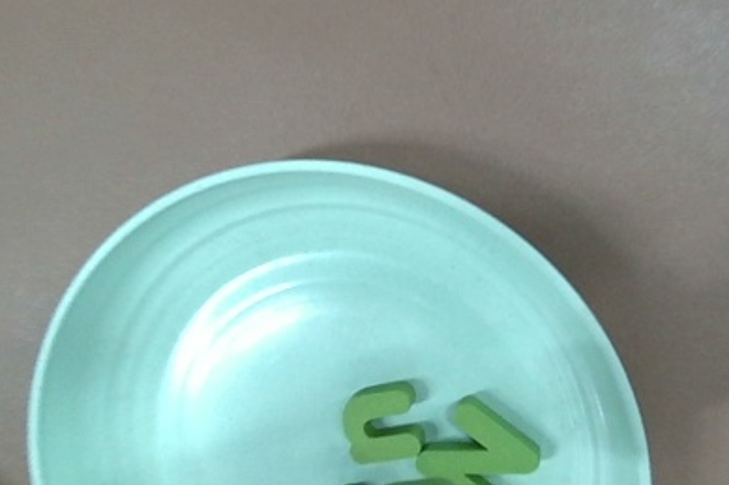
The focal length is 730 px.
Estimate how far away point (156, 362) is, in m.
0.248
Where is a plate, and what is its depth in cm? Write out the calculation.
Pixel: (276, 289)
Endpoints: (33, 395), (629, 383)
Size in the image = √((629 − 33)² + (395 − 383)²) = 596 px
True size ≈ 18.7 cm
Depth = focal length × true size / size in the image = 730 × 18.7 / 596 = 22.9 cm
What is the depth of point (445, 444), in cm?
23.6
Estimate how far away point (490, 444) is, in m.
0.229
